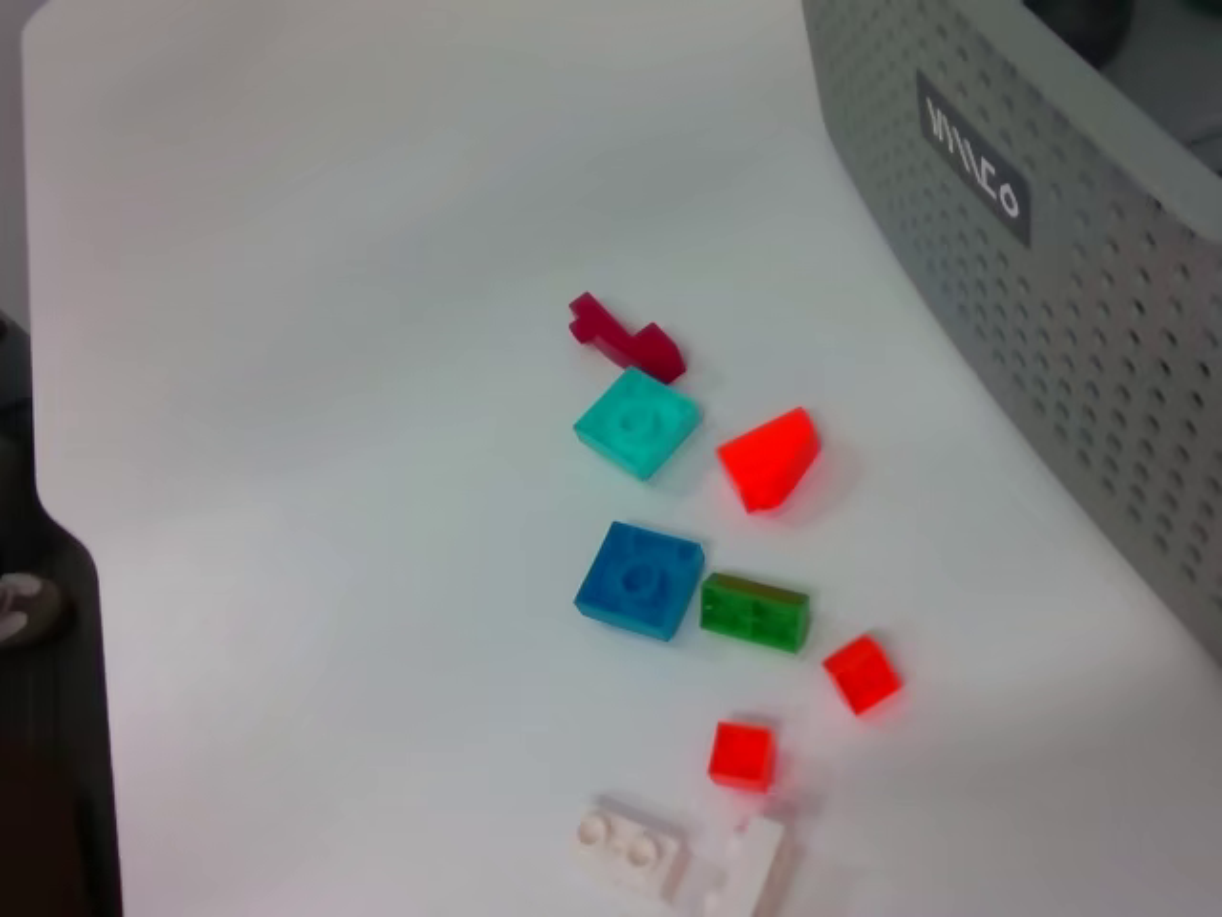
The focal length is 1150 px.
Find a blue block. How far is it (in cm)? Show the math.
Location: (638, 587)
Endpoints: (593, 565), (692, 595)
Apparent span = √((692 − 593)² + (595 − 565)²) = 103 px
Actual span ≈ 3.4 cm
Distance = focal length × actual span / apparent span = 1150 × 3.4 / 103 = 38.0 cm
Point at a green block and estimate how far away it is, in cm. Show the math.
Location: (745, 610)
Endpoints: (701, 599), (808, 626)
Apparent span = √((808 − 701)² + (626 − 599)²) = 110 px
Actual span ≈ 3.4 cm
Distance = focal length × actual span / apparent span = 1150 × 3.4 / 110 = 35.5 cm
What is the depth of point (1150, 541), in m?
0.30
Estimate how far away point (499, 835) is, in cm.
33.9
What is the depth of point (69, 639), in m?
1.45
